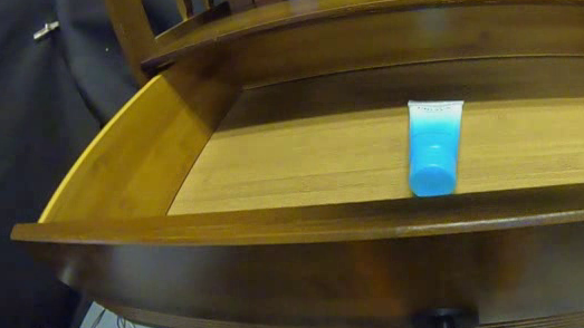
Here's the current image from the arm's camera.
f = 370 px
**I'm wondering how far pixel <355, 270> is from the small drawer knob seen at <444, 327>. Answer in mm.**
44 mm

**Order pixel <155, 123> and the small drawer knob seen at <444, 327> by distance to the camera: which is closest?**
the small drawer knob seen at <444, 327>

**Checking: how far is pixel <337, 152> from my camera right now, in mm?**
294 mm

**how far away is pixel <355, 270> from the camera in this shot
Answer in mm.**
111 mm

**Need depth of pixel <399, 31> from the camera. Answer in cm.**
34.5 cm

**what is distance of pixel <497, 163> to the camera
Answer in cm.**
22.3 cm

